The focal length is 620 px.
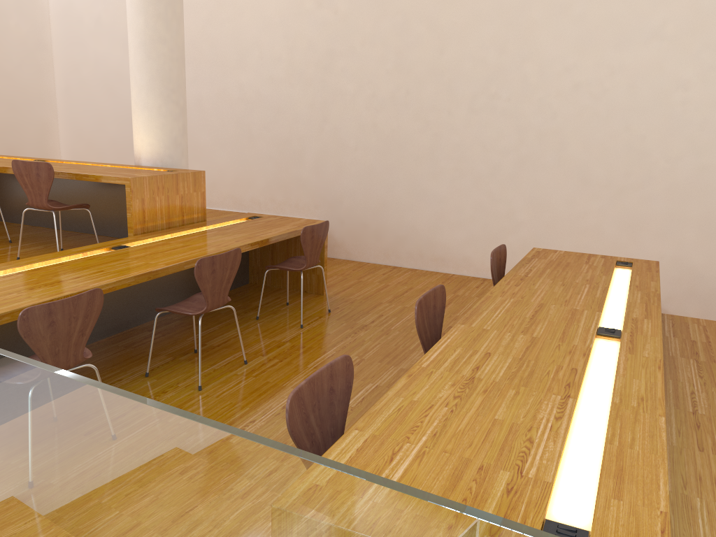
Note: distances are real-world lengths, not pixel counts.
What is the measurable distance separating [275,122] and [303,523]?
220 inches

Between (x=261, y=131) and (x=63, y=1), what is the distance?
121 inches

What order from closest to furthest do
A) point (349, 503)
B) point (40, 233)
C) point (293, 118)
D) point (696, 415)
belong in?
point (349, 503) → point (696, 415) → point (40, 233) → point (293, 118)

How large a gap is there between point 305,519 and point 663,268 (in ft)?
15.5

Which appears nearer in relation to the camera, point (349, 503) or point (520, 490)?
point (349, 503)

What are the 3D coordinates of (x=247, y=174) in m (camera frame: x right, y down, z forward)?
(-1.18, -1.01, 6.65)

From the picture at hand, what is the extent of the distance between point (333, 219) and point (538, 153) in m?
2.11

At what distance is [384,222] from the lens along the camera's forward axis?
6083 millimetres

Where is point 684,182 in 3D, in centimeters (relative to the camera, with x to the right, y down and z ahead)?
(259, -69, 492)

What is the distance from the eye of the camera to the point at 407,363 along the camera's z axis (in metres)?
3.66

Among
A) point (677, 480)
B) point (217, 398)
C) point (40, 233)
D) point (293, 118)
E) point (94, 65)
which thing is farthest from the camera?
point (94, 65)

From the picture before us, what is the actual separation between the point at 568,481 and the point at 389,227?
4703 mm

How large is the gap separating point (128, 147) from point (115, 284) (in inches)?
189

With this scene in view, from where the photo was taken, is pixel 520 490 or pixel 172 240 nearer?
pixel 520 490

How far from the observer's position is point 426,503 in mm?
1049

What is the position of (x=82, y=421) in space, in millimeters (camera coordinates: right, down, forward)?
(-663, 370, 1493)

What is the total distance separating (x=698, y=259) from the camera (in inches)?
196

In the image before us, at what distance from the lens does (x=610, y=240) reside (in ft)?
17.2

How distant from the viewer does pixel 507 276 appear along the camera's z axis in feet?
10.9

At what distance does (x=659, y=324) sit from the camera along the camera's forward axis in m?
2.58

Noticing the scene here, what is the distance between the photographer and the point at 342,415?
188 centimetres

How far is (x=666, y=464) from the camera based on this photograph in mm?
1502
